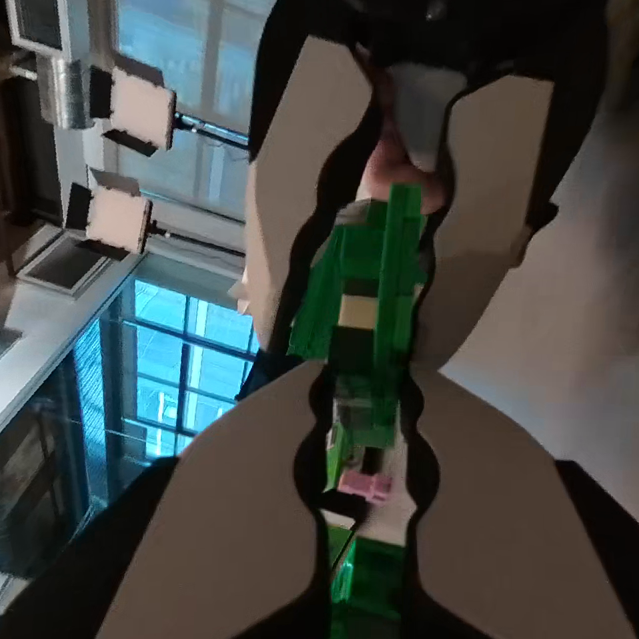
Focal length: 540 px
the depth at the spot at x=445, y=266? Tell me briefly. Estimated at 14.9cm.
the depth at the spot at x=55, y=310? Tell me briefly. Estimated at 397.8cm.
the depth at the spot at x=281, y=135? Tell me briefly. Estimated at 16.9cm.
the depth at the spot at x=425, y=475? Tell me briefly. Estimated at 9.2cm.
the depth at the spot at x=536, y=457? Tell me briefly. Estimated at 9.0cm.
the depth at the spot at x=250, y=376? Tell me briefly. Estimated at 167.0cm.
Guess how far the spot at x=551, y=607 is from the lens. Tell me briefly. 6.2cm, roughly.
